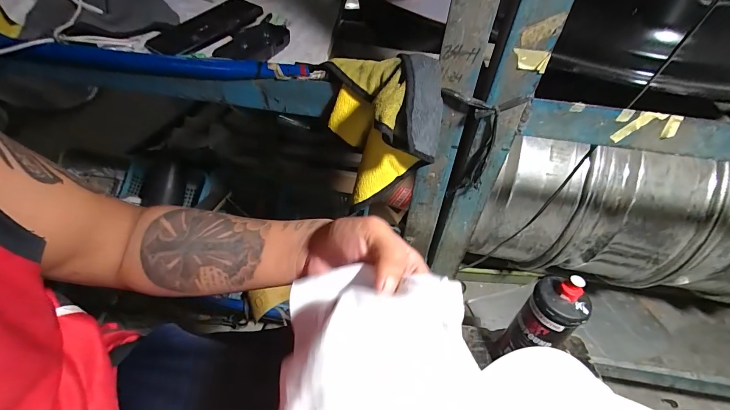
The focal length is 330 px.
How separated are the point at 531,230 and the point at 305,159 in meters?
0.88

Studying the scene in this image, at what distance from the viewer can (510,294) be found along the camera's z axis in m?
0.98

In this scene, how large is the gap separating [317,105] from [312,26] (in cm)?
23.9

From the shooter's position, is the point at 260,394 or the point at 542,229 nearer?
the point at 260,394

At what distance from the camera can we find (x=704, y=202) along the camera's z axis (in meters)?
0.63

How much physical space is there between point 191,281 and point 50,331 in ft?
0.34

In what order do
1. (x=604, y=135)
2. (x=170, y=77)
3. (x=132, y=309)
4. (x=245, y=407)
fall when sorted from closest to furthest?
(x=245, y=407), (x=604, y=135), (x=170, y=77), (x=132, y=309)

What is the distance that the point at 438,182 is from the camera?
0.44m

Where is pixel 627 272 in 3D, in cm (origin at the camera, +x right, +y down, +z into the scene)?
(61.6, 16.0, 77.1)

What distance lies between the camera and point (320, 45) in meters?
0.49

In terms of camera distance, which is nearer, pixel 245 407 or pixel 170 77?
pixel 245 407

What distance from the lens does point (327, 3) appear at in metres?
0.59

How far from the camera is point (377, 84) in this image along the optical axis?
0.35 m

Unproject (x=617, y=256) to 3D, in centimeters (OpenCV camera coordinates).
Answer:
(57.8, 11.9, 75.1)

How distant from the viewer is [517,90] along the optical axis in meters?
0.34

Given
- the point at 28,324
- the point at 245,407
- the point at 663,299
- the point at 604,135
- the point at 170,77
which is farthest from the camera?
the point at 663,299

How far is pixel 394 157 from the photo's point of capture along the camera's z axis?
0.39 m

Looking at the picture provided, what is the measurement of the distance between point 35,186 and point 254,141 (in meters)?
1.12

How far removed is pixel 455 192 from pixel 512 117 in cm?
12.1

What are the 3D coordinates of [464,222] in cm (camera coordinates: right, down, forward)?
(14.6, 2.6, 48.1)

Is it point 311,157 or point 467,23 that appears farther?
point 311,157

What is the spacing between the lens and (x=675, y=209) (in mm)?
641

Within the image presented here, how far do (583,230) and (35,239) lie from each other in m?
0.80
